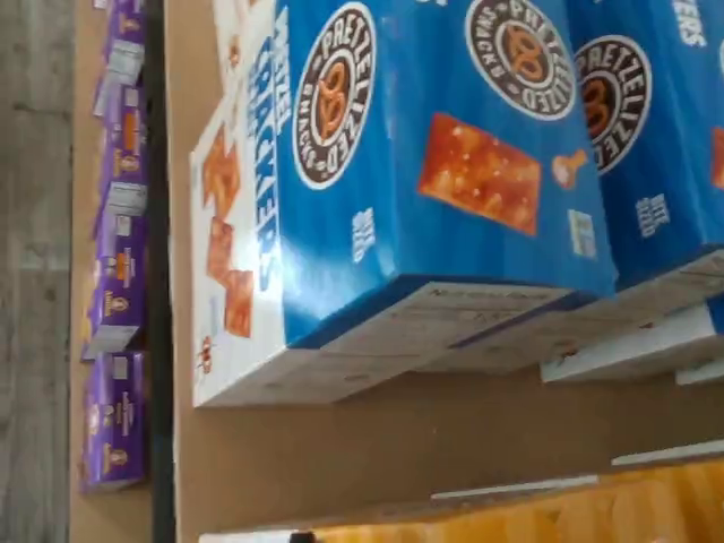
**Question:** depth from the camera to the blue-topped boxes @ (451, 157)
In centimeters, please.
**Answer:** 17.4

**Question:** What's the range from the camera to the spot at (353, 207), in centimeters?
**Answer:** 18.9

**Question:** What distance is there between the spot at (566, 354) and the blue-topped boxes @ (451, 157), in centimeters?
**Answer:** 26.9

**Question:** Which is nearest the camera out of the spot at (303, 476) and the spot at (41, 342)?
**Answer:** spot at (303, 476)

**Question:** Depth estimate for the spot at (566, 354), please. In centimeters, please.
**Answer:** 41.3

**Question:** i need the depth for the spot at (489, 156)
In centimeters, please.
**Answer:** 17.9

